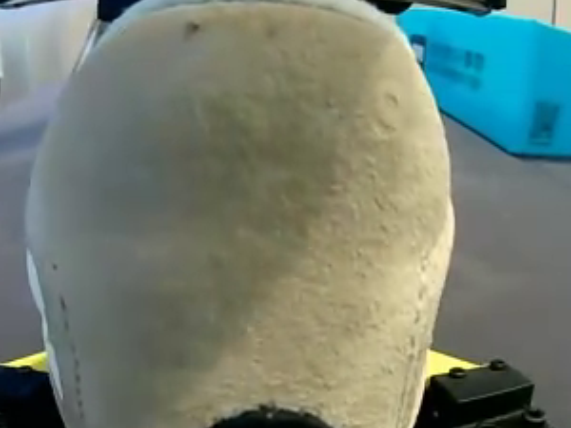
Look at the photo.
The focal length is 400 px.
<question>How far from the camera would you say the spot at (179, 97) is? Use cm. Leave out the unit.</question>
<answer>4.9</answer>
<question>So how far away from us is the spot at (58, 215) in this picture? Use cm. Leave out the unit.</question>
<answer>5.2</answer>
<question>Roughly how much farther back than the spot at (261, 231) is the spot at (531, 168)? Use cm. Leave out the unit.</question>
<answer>28.8</answer>
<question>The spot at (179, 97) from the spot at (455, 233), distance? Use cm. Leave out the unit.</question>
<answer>22.0</answer>
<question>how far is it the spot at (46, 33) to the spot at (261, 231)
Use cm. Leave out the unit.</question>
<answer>208.7</answer>
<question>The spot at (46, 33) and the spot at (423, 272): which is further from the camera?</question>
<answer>spot at (46, 33)</answer>
